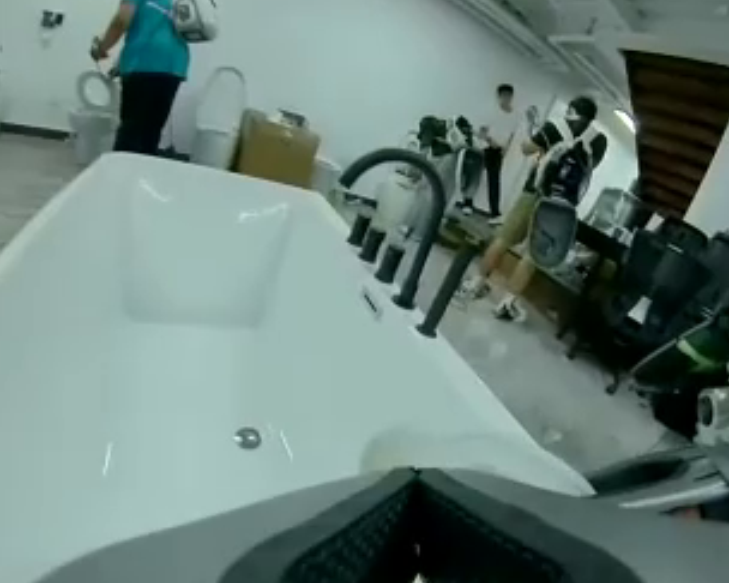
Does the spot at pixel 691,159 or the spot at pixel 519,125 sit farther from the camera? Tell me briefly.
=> It's the spot at pixel 519,125.
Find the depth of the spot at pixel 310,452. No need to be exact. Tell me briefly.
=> 79 cm.
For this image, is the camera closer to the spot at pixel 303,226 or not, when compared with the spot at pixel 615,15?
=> yes
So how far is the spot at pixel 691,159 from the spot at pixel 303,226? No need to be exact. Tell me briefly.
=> Around 448 cm, point to point.
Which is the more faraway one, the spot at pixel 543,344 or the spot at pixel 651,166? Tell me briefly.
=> The spot at pixel 651,166, I'd say.
